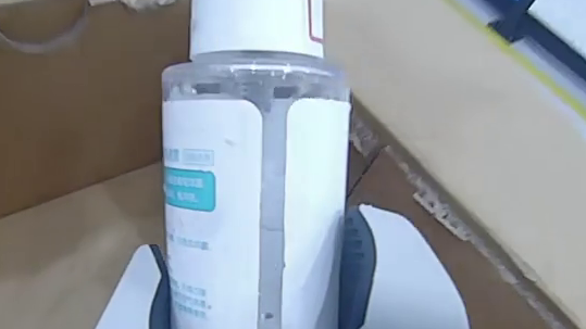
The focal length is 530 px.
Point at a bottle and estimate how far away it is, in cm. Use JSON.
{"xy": [256, 117], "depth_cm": 9.3}
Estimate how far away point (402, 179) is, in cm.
29.1
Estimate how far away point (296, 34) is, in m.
0.097
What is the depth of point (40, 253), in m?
0.354
